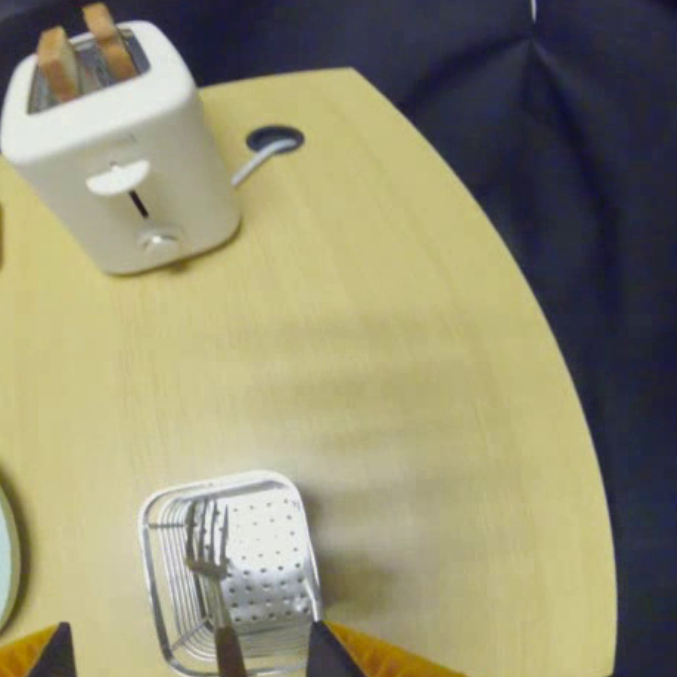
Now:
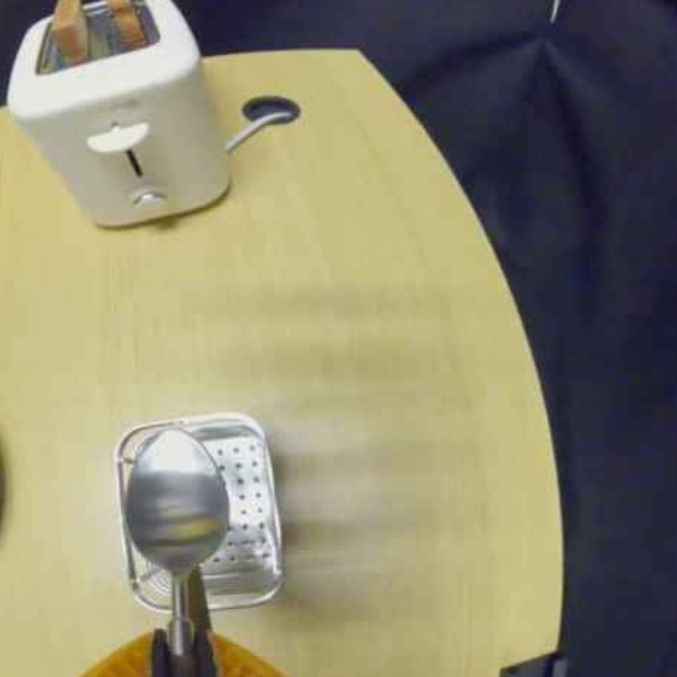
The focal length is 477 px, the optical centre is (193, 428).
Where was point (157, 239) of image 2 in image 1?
[170, 285]
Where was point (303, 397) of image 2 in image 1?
[334, 439]
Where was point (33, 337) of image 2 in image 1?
[51, 392]
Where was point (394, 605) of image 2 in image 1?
[445, 648]
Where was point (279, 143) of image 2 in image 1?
[287, 173]
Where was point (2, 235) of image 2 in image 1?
[12, 288]
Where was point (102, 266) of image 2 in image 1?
[116, 315]
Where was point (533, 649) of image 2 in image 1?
[588, 675]
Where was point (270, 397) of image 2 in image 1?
[300, 442]
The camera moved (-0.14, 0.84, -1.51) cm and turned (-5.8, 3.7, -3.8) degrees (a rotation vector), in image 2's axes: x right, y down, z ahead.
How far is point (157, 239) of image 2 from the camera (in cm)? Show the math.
In image 1: (170, 285)
Lens distortion: too large to triangulate
Depth by eye: about 36.5 cm
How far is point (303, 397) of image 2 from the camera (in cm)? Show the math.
In image 1: (334, 439)
Lens distortion: small
Without the rotation = (334, 439) rotated by (5.8, -3.7, 3.8) degrees = (302, 399)
Parallax in y = 399 - 397 = 2 px, too small to triangulate
Depth by eye: about 32.7 cm
